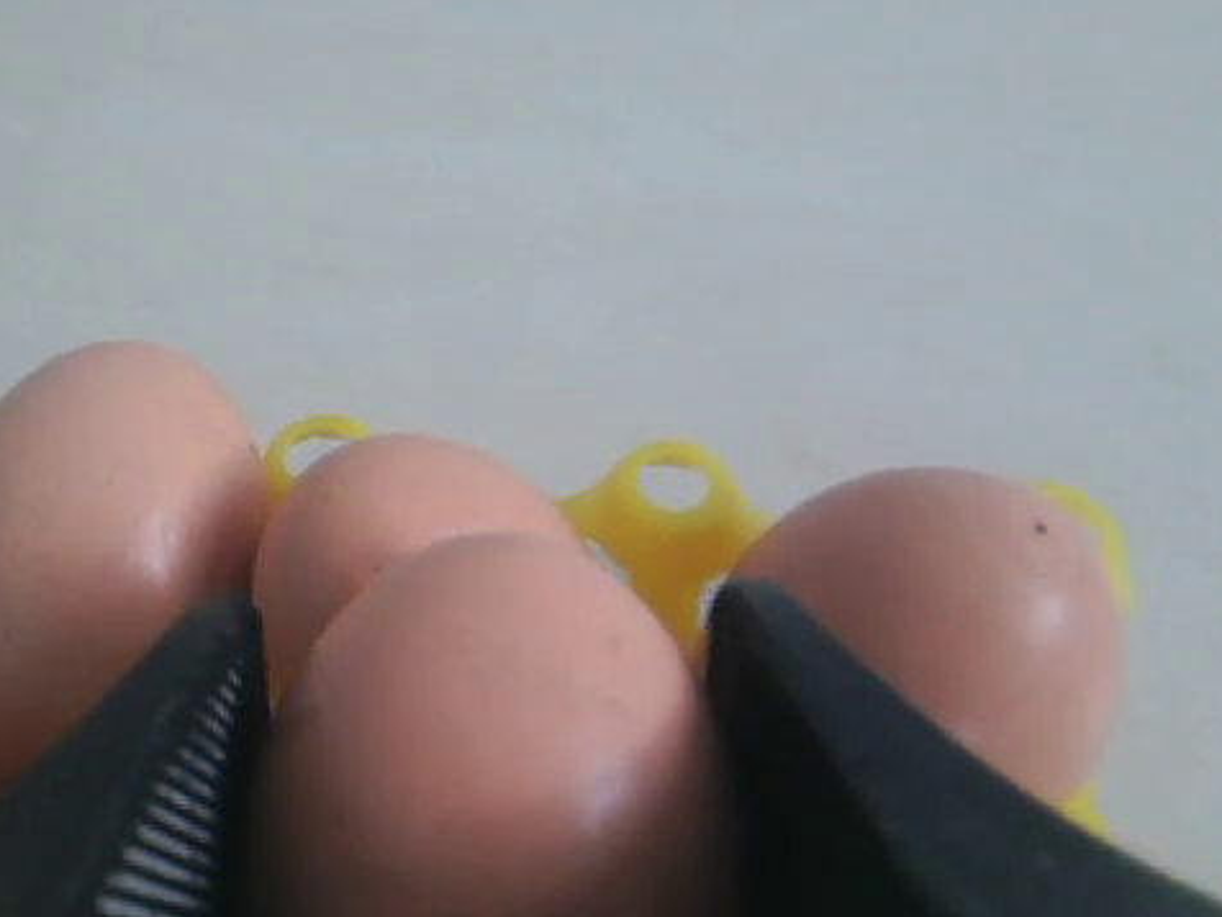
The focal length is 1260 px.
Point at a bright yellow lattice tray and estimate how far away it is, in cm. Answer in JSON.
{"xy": [673, 550], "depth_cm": 16.3}
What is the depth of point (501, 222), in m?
0.258
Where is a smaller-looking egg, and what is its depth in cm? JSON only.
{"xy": [383, 497], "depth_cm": 14.1}
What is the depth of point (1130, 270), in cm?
23.7
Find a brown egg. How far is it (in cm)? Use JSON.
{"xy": [491, 807], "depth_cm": 8.6}
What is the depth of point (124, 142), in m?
0.282
